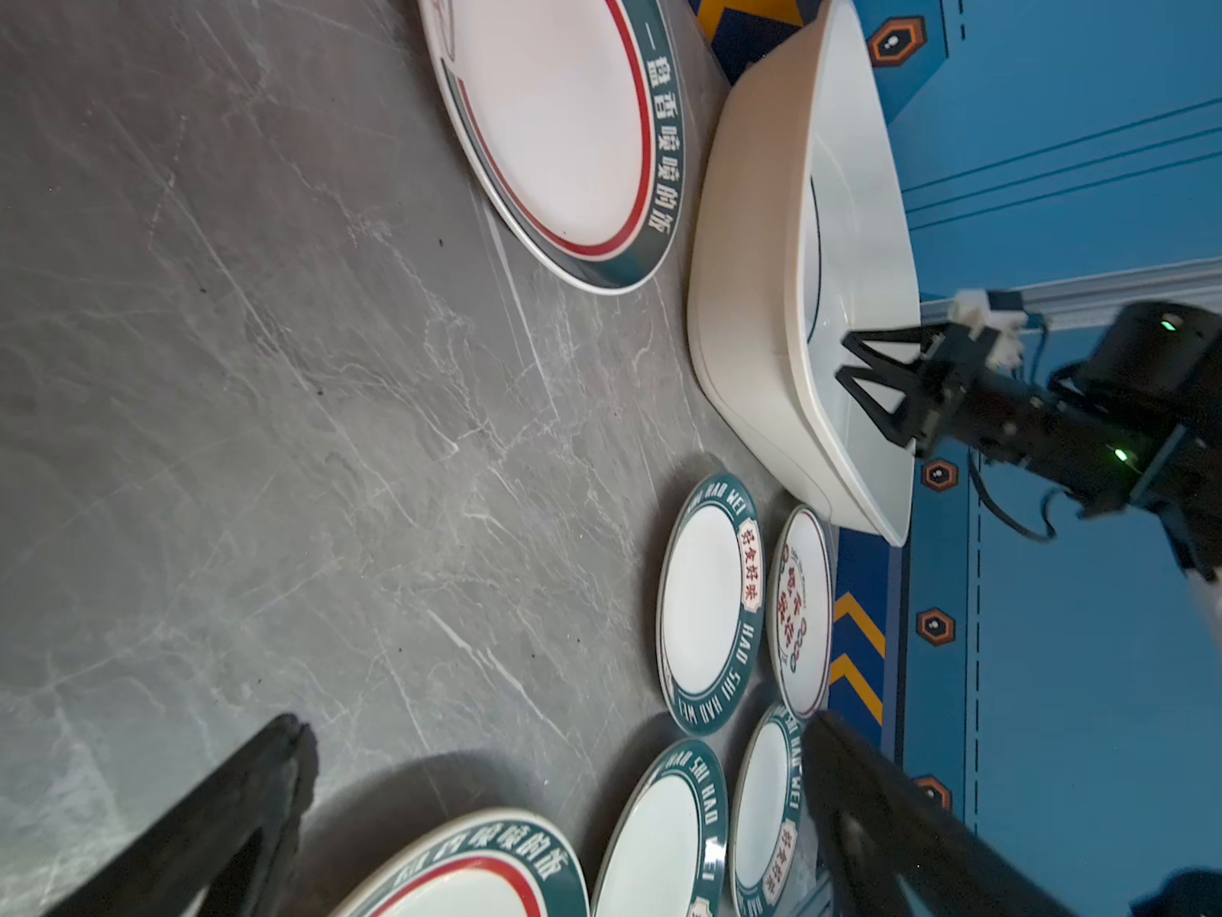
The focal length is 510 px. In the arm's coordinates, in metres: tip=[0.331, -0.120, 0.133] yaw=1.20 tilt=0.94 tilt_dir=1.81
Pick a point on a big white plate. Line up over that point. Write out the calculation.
Big white plate: at (496, 864)
Where the gripper would land: (281, 614)
Offset right in the picture ≈ 0.087 m
Offset up in the picture ≈ -0.122 m
Picture right, in the arm's axes = (cos(yaw), sin(yaw)) = (cos(1.20), sin(1.20)) = (0.362, 0.932)
Picture up, in the arm's axes = (-sin(yaw), cos(yaw)) = (-0.932, 0.362)
Move = offset right × picture right + offset up × picture up = 0.087 × (0.362, 0.932) + (-0.122) × (-0.932, 0.362) = (0.145, 0.037) m
Target = tip + move = (0.331, -0.120) + (0.145, 0.037) = (0.476, -0.083) m
Distance to move = √(0.145² + 0.037²) = 0.150 m
Lined up before the move (within 0.02 m)? 0.150 ≥ 0.02, so no
